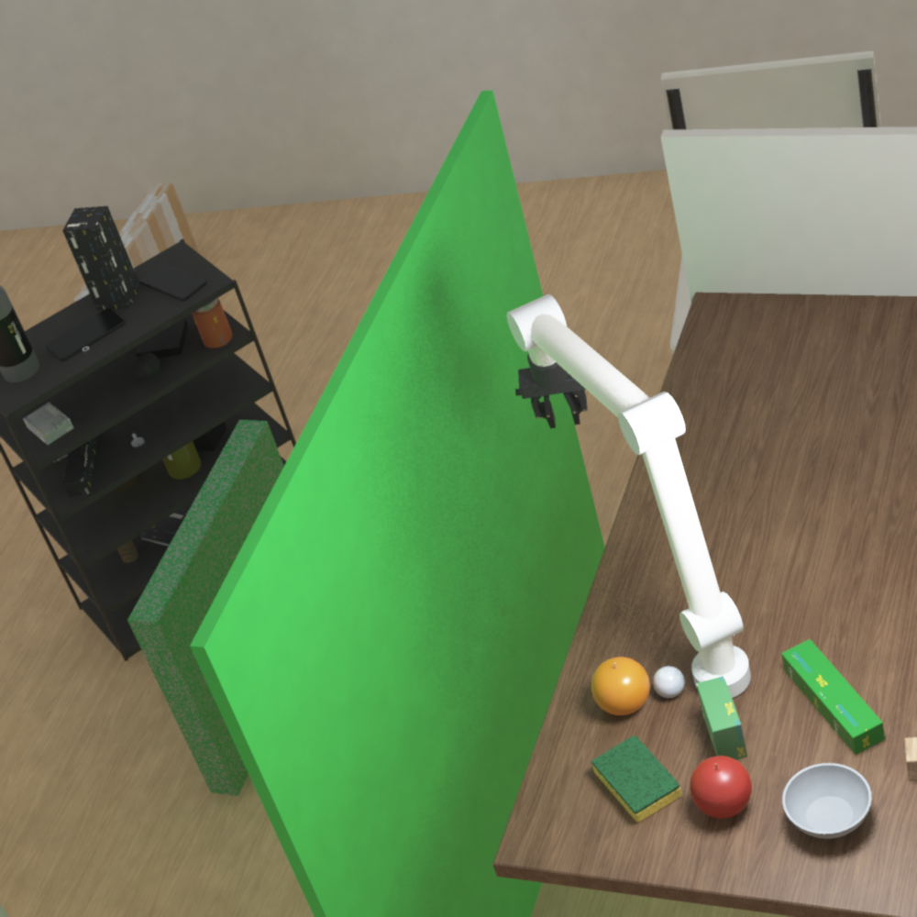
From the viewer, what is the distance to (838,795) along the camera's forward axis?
2.533 metres

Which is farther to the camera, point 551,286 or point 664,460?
point 551,286

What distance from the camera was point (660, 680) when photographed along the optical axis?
269.8 cm

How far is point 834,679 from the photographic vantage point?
2.634 meters

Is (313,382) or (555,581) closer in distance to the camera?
(555,581)

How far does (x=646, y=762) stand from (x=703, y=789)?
0.120 meters

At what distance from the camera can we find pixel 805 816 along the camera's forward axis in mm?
2521

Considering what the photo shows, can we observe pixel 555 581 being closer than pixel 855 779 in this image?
No

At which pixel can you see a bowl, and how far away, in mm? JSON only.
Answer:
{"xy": [827, 800], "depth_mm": 2533}

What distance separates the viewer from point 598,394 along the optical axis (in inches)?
101.24

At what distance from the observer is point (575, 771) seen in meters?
2.664

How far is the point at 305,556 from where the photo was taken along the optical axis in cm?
267.3

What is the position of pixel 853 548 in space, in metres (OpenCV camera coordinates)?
(0.565, 0.129, 2.851)

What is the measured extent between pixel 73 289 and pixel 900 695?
3.366 meters

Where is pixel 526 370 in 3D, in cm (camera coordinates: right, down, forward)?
(9.8, -12.6, 285.7)

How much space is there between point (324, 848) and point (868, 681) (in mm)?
783

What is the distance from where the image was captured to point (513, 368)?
133.17 inches

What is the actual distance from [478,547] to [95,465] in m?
1.195
